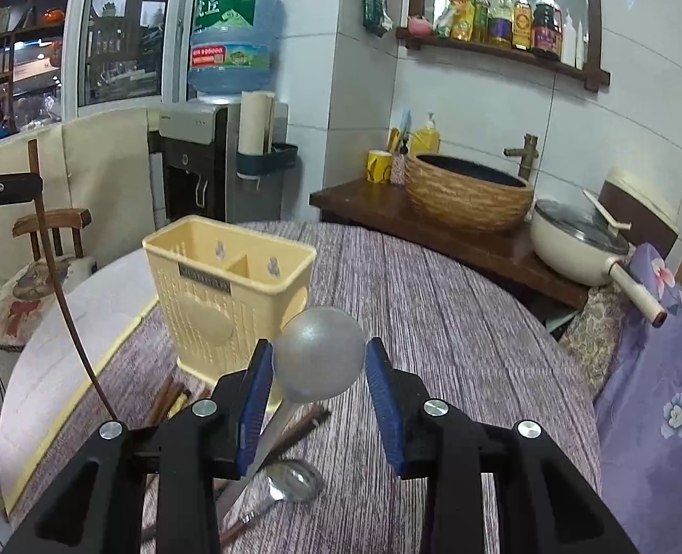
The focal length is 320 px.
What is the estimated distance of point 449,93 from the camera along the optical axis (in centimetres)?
95.8

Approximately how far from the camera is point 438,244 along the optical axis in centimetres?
73.3

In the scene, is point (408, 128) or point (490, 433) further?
point (408, 128)

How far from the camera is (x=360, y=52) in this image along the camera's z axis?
0.819 meters

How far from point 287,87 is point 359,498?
1016mm

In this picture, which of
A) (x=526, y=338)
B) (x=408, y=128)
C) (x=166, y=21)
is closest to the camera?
(x=526, y=338)

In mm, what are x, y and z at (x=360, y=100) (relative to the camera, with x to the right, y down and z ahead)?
(69, -564, 921)

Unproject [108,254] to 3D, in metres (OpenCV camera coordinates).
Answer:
(-0.775, -0.071, 0.871)

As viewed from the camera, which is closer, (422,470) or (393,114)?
(422,470)

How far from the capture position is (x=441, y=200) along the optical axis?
73.6 centimetres

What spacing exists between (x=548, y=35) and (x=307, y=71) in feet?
2.496

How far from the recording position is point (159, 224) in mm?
1014

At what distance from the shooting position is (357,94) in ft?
2.957

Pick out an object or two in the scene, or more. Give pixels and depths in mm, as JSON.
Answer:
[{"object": "steel ladle", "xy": [295, 478], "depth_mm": 235}, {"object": "spoon", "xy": [319, 355], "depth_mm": 121}]

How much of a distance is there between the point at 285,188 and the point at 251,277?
79.4 centimetres

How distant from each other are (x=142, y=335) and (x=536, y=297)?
0.789m

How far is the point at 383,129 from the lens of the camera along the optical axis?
1.109 meters

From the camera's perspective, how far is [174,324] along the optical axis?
0.279m
